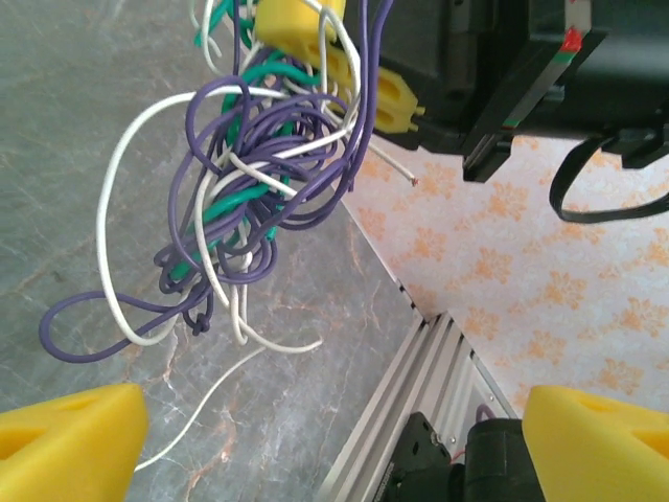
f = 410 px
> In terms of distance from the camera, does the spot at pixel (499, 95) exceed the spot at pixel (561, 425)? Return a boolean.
True
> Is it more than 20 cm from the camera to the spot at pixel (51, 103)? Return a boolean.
True
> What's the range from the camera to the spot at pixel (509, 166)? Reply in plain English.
In this image, the depth of the spot at pixel (509, 166) is roughly 52.2 cm.
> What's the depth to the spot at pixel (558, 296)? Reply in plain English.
The spot at pixel (558, 296) lies at roughly 54.5 cm from the camera.
